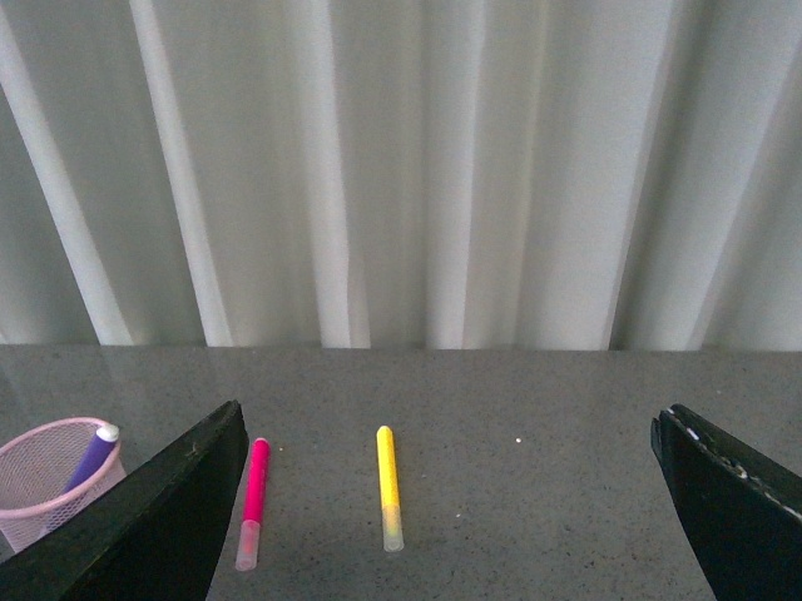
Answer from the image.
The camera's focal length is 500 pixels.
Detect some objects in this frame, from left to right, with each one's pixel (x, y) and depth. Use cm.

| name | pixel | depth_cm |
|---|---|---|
| pink mesh cup | [36, 466] | 37.8 |
| purple marker | [104, 438] | 36.2 |
| pink marker | [246, 559] | 38.4 |
| yellow marker | [392, 540] | 40.2 |

